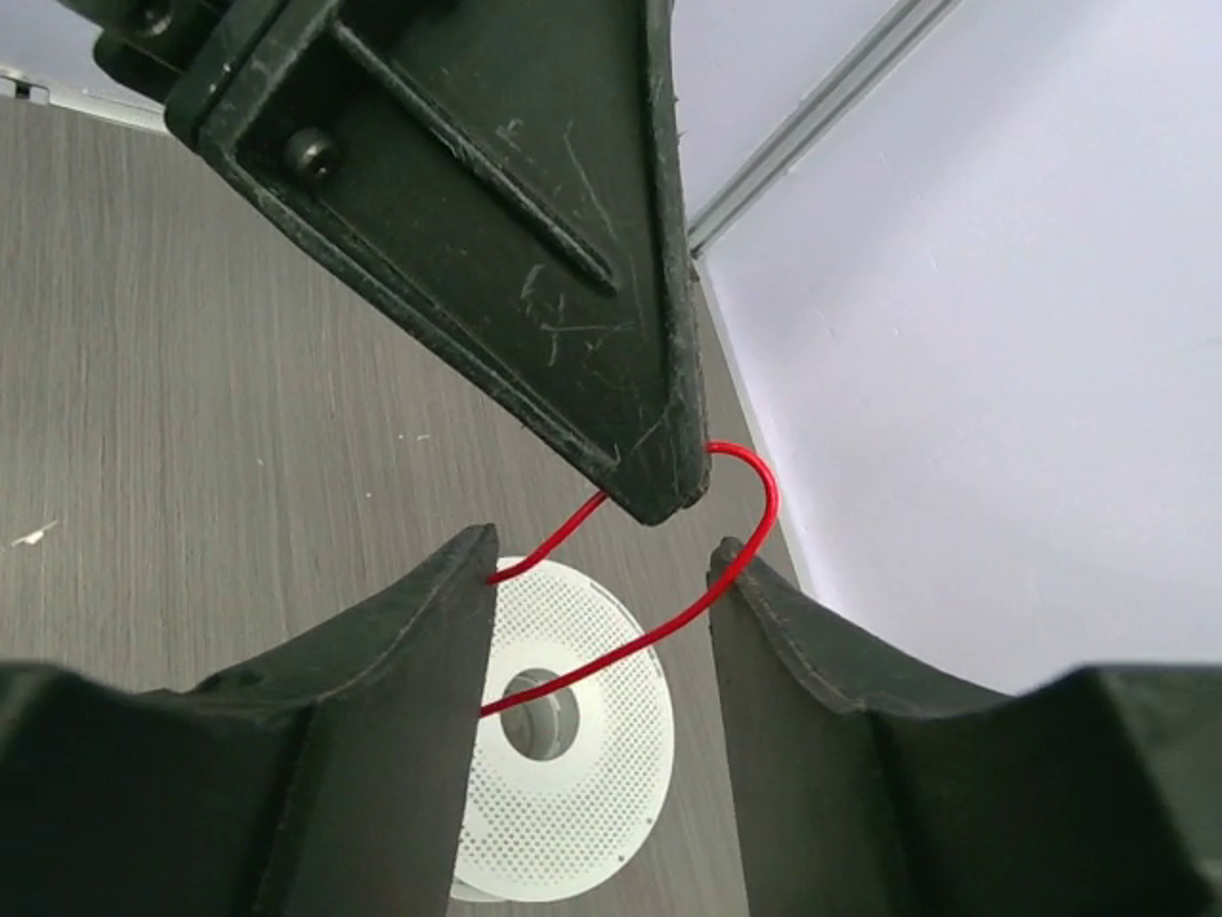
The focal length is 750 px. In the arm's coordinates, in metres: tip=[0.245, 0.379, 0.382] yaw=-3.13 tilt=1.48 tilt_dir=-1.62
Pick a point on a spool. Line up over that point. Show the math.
Spool: pixel (569, 768)
Spot straight below the gripper: (231, 800)
Gap right in the picture ~ 0.171 m
Gap up in the picture ~ 0.025 m
Picture right, in the arm's axes = (cos(yaw), sin(yaw)) = (cos(-3.13), sin(-3.13)) = (-1.000, -0.012)
Picture up, in the arm's axes = (-sin(yaw), cos(yaw)) = (0.012, -1.000)
Move = gap right * picture right + gap up * picture up = 0.171 * (-1.000, -0.012) + 0.025 * (0.012, -1.000) = (-0.171, -0.027) m
Target = tip + move = (0.245, 0.379) + (-0.171, -0.027) = (0.074, 0.352) m
Length of the move = sqrt((-0.171)**2 + (-0.027)**2) = 0.173 m
Lined up already (within 0.02 m)? 0.173 >= 0.02, so no
